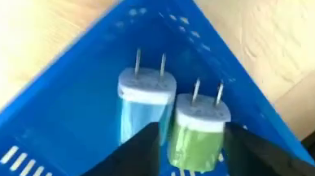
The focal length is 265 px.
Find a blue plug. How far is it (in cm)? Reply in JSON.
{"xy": [142, 105], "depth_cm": 13.1}
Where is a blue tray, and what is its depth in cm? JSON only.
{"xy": [67, 127], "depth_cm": 17.3}
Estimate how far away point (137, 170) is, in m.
0.066
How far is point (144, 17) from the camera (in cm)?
14.1
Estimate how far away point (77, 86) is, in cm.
16.0
